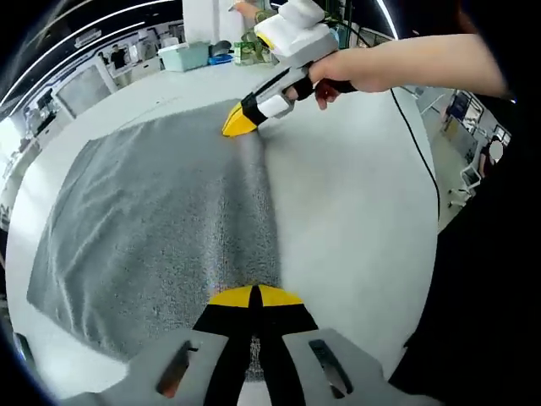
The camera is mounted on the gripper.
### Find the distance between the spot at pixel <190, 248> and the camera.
About 13.2 cm.

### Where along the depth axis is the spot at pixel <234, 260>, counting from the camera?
About 12.8 cm.

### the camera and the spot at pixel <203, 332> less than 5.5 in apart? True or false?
True.

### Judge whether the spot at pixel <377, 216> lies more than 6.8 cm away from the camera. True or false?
True.

